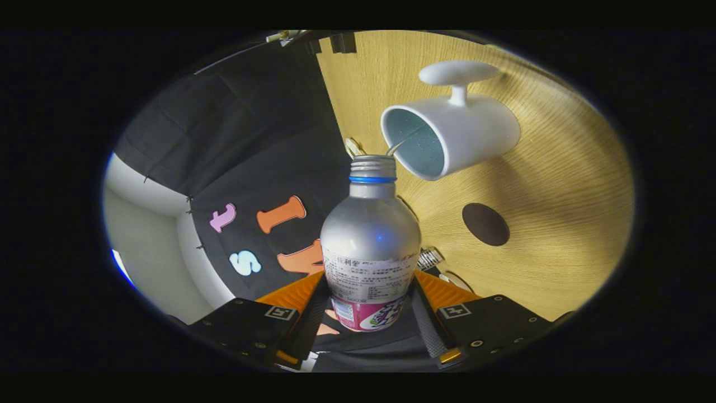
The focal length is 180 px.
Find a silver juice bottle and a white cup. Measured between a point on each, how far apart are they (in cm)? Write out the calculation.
Silver juice bottle: at (371, 230), depth ≈ 9.0 cm
White cup: at (463, 125), depth ≈ 7.5 cm
Offset across the image ≈ 7.8 cm
Depth offset = 9.0 − 7.5 = 1.5 cm
Distance = √(offset across the image² + depth offset²) = √(7.8² + 1.5²) = 7.9 cm
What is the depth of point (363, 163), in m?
0.10
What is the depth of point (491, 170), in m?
0.14
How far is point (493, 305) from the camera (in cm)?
6.1
